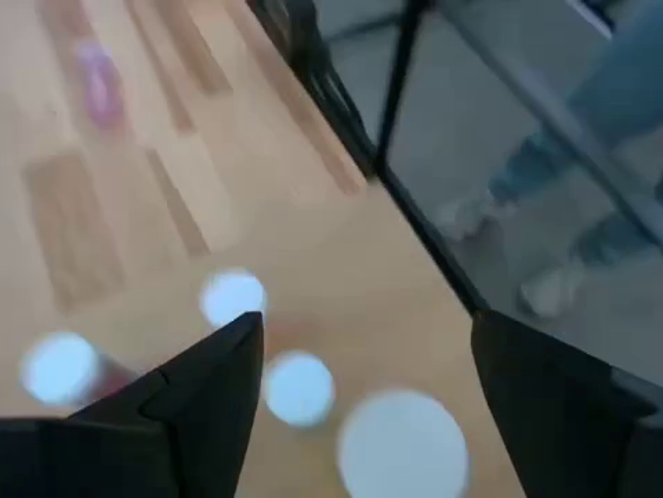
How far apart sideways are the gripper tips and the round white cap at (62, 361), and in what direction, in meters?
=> left 0.113 meters
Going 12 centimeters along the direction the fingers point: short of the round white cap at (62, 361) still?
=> no
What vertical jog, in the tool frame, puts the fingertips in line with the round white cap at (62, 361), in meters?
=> down 0.043 meters
